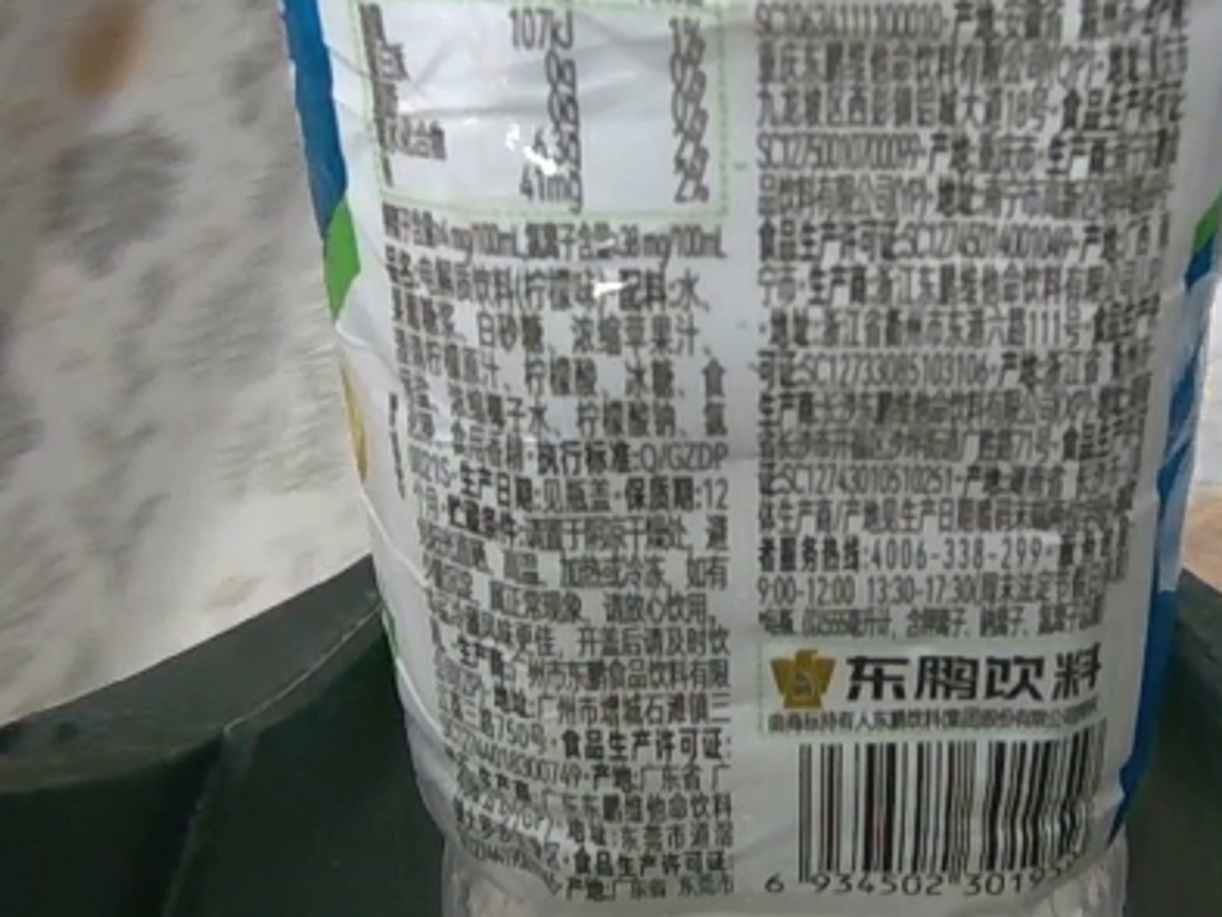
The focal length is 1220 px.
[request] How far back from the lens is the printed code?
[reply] Looks like 8.2 centimeters.
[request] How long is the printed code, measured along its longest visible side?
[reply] Best guess, 2.1 centimeters.
